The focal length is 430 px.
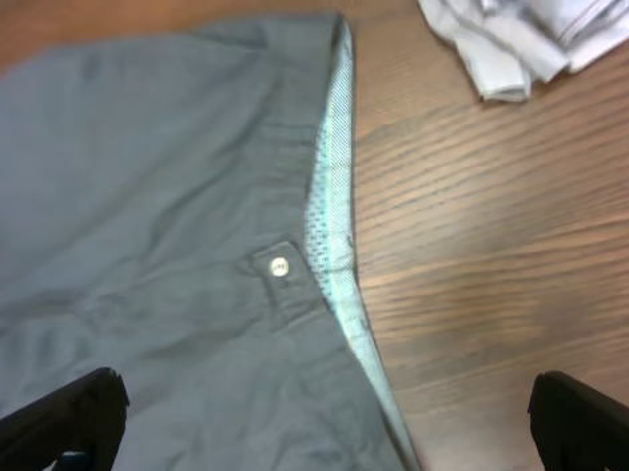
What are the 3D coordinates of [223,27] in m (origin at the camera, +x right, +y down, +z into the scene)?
(-0.084, -0.194, 0.403)

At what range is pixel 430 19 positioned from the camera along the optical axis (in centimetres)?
34.0

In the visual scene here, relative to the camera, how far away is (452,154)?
13.48 inches

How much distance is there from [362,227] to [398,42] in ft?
0.516

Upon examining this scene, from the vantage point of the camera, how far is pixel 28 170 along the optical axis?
1.514 feet

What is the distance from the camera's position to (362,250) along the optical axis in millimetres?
360

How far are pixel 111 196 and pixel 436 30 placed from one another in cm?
33.4

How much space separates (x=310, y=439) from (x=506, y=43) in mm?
347

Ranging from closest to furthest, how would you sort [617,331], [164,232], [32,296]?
[617,331] < [164,232] < [32,296]

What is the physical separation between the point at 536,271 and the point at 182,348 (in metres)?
0.311

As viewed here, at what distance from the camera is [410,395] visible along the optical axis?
1.136ft

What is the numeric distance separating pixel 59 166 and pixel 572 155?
475mm

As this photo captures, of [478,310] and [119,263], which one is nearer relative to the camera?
[478,310]

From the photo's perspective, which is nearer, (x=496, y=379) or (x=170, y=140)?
(x=496, y=379)

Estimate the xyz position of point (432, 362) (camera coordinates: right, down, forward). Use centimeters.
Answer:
(9.4, 10.1, 34.2)

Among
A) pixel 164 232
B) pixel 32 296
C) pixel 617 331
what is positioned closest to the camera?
pixel 617 331

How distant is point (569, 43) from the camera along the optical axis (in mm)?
290

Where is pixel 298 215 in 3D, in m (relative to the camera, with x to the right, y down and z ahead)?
(-0.013, -0.017, 0.377)

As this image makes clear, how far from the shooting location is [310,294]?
1.219 feet

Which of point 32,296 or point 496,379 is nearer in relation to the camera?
point 496,379

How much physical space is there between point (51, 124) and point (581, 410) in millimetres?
518

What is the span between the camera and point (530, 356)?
322 millimetres

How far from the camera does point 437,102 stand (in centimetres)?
34.7
